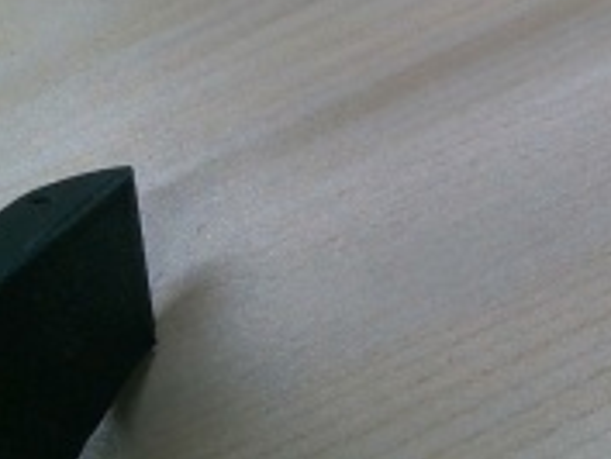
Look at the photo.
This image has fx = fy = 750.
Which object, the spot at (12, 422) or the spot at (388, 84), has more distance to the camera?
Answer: the spot at (388, 84)
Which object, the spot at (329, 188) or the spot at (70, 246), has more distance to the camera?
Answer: the spot at (329, 188)
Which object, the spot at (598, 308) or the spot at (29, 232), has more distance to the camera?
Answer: the spot at (598, 308)
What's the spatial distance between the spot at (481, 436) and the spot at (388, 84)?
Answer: about 7.3 cm
